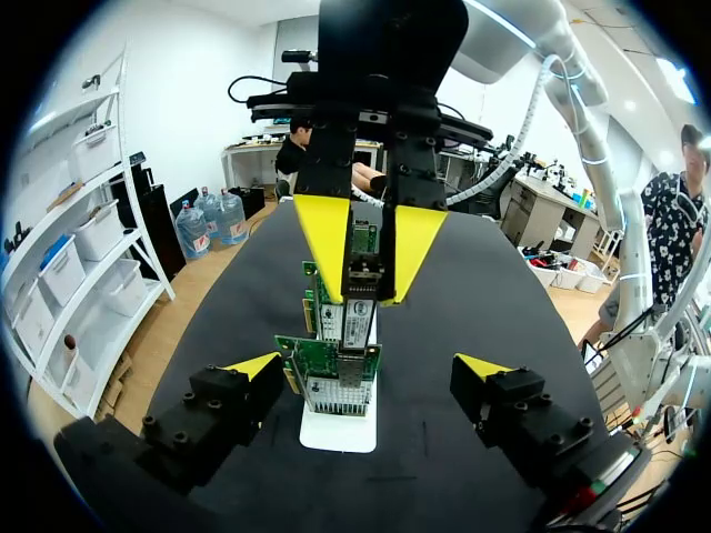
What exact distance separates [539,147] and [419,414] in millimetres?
3512

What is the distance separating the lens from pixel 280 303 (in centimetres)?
35.1

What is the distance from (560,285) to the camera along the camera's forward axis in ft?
5.283

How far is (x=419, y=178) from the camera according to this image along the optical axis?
117mm

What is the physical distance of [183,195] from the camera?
1.655 metres

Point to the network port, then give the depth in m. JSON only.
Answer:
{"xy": [358, 362], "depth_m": 0.127}

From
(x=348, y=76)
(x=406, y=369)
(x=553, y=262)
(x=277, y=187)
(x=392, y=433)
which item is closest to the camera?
(x=348, y=76)

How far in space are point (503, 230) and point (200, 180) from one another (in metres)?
3.082

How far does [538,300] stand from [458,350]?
0.831 feet

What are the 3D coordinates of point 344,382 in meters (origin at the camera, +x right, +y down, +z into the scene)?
(-0.015, 0.075, 0.146)

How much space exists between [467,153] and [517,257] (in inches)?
89.69

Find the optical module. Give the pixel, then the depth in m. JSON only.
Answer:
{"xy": [362, 272], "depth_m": 0.106}

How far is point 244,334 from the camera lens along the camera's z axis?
295 millimetres

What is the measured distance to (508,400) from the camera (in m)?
0.063

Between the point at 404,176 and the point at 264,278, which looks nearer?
the point at 404,176

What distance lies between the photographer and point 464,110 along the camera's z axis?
87.61 inches

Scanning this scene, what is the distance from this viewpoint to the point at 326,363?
0.472 feet

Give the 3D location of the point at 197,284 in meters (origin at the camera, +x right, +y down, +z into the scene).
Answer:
(-1.221, 0.096, 1.367)

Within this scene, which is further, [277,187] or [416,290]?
[277,187]
